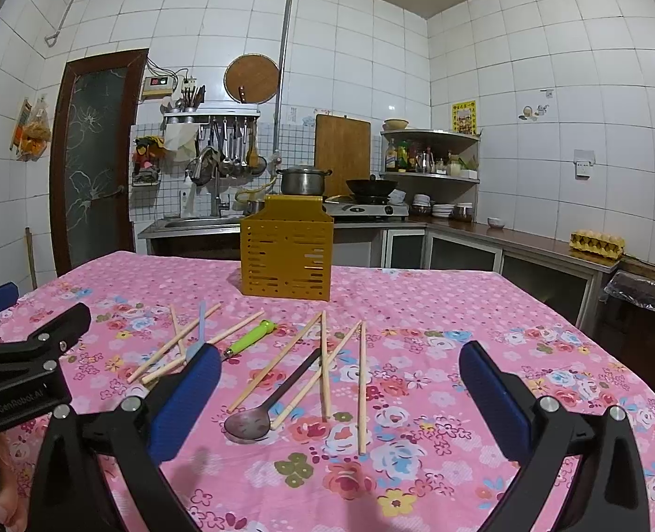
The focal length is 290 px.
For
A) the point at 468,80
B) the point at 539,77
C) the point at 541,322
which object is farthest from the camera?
the point at 468,80

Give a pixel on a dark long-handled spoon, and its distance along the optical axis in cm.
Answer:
(265, 403), 23.0 cm

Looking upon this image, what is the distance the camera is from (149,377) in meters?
0.230

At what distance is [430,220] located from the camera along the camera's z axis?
1811 millimetres

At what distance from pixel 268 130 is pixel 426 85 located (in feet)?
4.863

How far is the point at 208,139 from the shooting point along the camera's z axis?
1500 millimetres

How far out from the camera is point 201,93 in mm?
1405

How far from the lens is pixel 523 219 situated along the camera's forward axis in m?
1.527

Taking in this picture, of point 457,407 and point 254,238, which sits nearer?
point 457,407

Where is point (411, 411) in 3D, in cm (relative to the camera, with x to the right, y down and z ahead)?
(7.4, 13.2, 22.9)

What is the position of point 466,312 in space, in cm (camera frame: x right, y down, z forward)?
(22.9, 7.9, 43.4)

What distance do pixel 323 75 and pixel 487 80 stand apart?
1214 mm

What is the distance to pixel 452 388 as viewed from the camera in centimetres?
25.5

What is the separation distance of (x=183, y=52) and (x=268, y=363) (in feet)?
6.423

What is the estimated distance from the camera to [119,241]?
1.473m

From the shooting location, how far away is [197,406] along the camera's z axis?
81 mm

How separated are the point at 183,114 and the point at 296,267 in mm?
1463

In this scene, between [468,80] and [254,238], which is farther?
[468,80]
